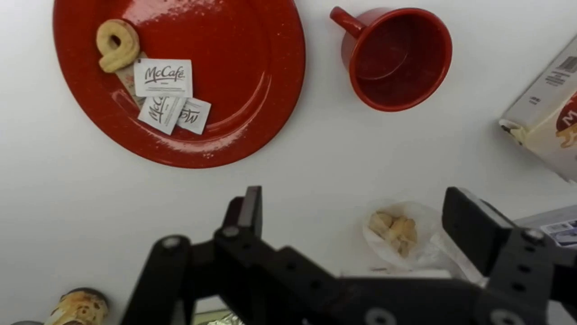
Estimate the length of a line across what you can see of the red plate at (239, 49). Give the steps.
True size ≈ 25.8 cm
Edges: (67, 84), (302, 84)
Size in pixels = 302 - 67 = 235 px
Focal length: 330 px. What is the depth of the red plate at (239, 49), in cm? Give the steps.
Depth = focal length × true size / size in pixels = 330 × 25.8 / 235 = 36.2 cm
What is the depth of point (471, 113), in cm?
41.1
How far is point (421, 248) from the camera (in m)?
0.46
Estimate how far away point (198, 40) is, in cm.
36.0
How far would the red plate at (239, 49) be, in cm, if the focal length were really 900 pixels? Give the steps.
Depth = focal length × true size / size in pixels = 900 × 25.8 / 235 = 98.8 cm
